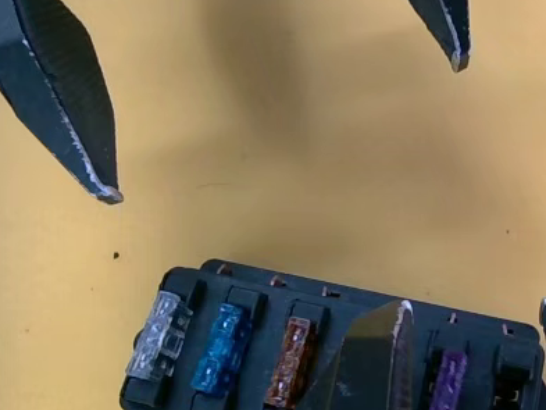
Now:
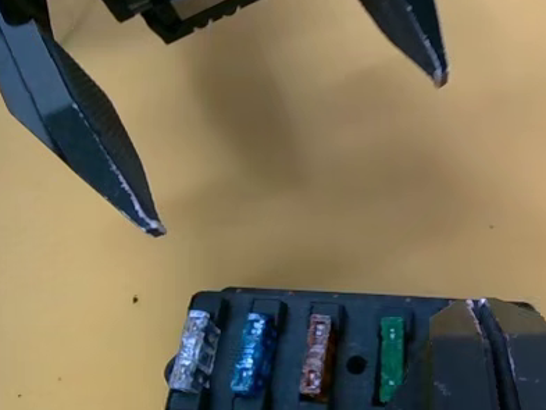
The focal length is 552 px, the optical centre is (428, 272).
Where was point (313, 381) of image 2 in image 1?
[280, 391]
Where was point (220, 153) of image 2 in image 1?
[223, 105]
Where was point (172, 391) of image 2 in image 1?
[129, 377]
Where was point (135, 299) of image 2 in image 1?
[116, 255]
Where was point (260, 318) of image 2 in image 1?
[234, 311]
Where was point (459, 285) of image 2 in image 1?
[464, 292]
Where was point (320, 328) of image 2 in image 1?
[297, 333]
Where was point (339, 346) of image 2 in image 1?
[317, 351]
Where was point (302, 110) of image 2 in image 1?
[319, 68]
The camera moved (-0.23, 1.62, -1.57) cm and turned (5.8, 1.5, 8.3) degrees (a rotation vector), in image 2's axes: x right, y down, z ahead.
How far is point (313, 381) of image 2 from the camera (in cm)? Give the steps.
Match in image 1: (280, 391)
Lens distortion: small
With the camera's turn undone = (280, 391) rotated by (-5.8, -1.5, -8.3) degrees = (283, 474)
Disparity in y = 474 − 381 = 93 px
Pixels from centre = 474 − 272 = 202 px
Depth = (focal length × move down − pixels from centre × move ahead) / disparity = (552 × 1.62 − 202 × (-1.57)) / 93 = (894.24 − (-317.14)) / 93 = 1211.38 / 93 = 13.0 cm
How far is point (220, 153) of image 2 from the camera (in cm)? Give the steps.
Match in image 1: (223, 105)
Lens distortion: small
With the camera's turn undone = (223, 105) rotated by (-5.8, -1.5, -8.3) degrees = (193, 194)
Disparity in y = 194 − 153 = 41 px
Pixels from centre = 194 − 272 = -78 px
Depth = (focal length × move down − pixels from centre × move ahead) / disparity = (552 × 1.62 − (-78) × (-1.57)) / 41 = (894.24 − 122.46) / 41 = 771.78 / 41 = 18.8 cm
